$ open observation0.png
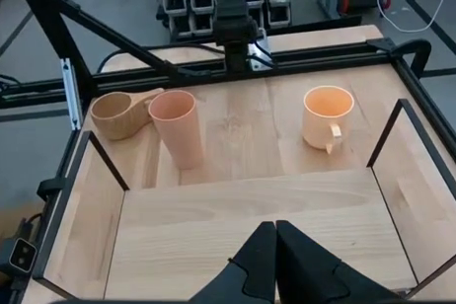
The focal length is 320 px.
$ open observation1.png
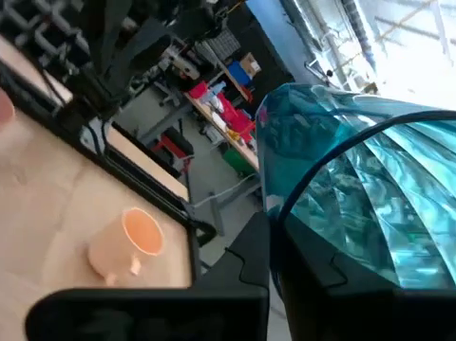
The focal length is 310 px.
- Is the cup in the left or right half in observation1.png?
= left
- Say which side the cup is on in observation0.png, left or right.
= right
